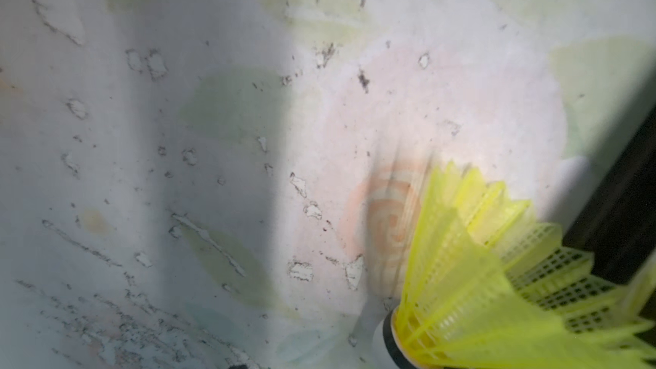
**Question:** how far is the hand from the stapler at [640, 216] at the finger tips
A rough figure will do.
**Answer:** I'd put it at 115 millimeters.

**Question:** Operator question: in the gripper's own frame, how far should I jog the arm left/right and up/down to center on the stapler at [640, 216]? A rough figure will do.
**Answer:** It's 102 millimeters right and 50 millimeters up.

